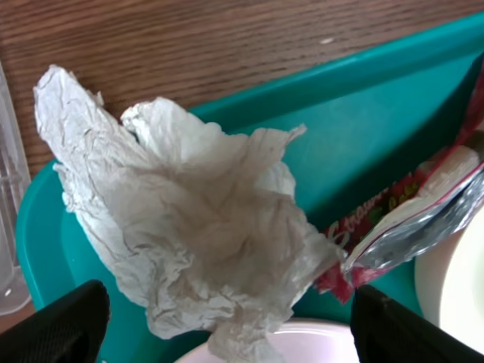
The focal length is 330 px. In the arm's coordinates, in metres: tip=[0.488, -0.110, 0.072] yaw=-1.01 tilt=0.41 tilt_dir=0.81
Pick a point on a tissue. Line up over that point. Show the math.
Tissue: at (211, 248)
Going straight down, the gripper lands at: (237, 263)
Error right in the picture ≈ -0.010 m
Error up in the picture ≈ 0.004 m
Picture right, in the arm's axes = (cos(yaw), sin(yaw)) = (cos(-1.01), sin(-1.01)) = (0.532, -0.847)
Picture up, in the arm's axes = (-sin(yaw), cos(yaw)) = (0.847, 0.532)
Move = error right * picture right + error up * picture up = -0.010 * (0.532, -0.847) + 0.004 * (0.847, 0.532) = (-0.002, 0.011) m
Target = tip + move = (0.488, -0.110) + (-0.002, 0.011) = (0.486, -0.099) m
Distance to move = sqrt((-0.002)^2 + 0.011^2) = 0.011 m
Lined up before the move (within 0.02 m)? 0.011 < 0.02, so yes
